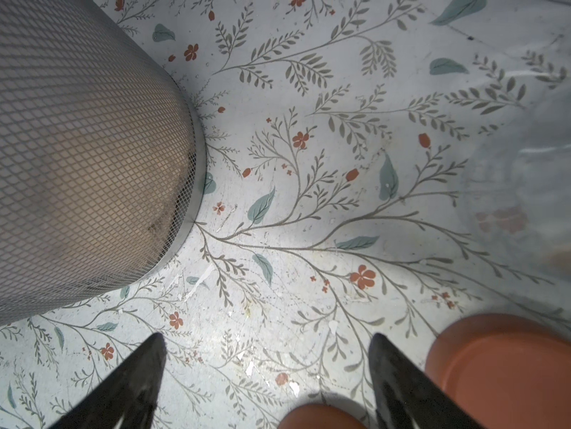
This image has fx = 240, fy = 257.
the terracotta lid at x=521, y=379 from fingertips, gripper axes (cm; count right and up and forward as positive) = +13, -4, +1
